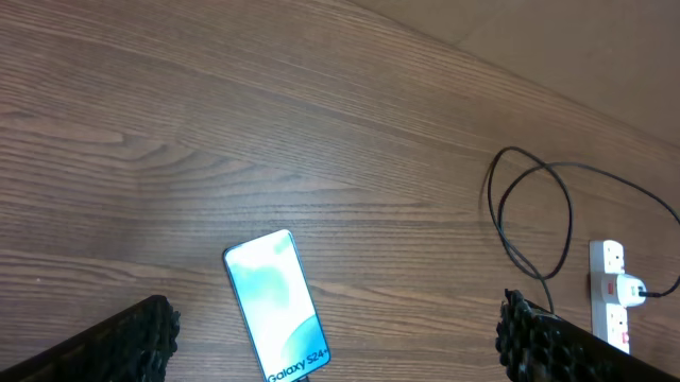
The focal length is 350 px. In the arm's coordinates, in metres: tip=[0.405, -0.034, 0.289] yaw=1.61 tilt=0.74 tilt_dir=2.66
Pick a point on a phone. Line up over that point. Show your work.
Phone: pixel (262, 263)
Going straight down, the gripper lands at: (221, 264)
Offset right in the picture: about 0.041 m
Offset up in the picture: about 0.001 m
Picture right, in the arm's axes = (cos(yaw), sin(yaw)) = (cos(1.61), sin(1.61)) = (-0.039, 0.999)
Picture up, in the arm's axes = (-sin(yaw), cos(yaw)) = (-0.999, -0.039)
Move = offset right * picture right + offset up * picture up = 0.041 * (-0.039, 0.999) + 0.001 * (-0.999, -0.039) = (-0.003, 0.041) m
New position = tip + move = (0.405, -0.034) + (-0.003, 0.041) = (0.402, 0.007) m
Distance to move = sqrt((-0.003)^2 + 0.041^2) = 0.041 m
Lined up already (within 0.02 m)? 0.041 >= 0.02, so no
